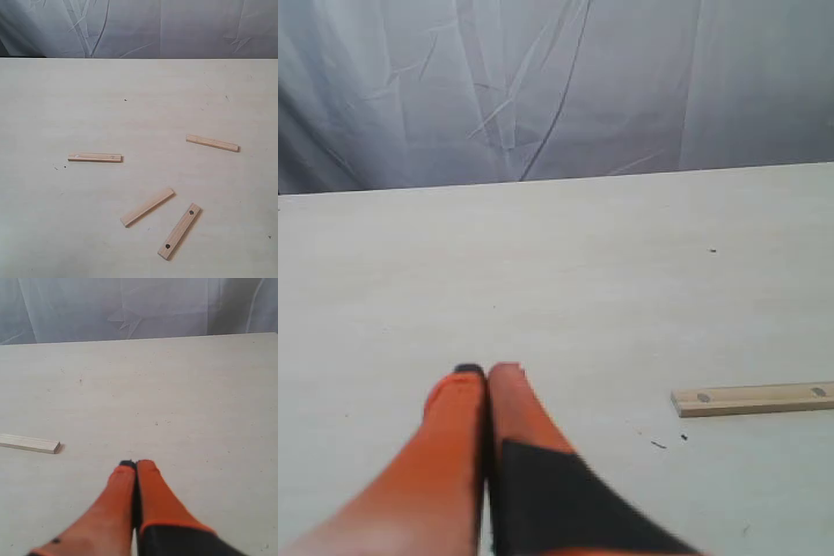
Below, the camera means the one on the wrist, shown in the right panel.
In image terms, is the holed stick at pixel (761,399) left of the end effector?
no

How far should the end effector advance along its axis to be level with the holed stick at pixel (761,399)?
about 8.4 inches

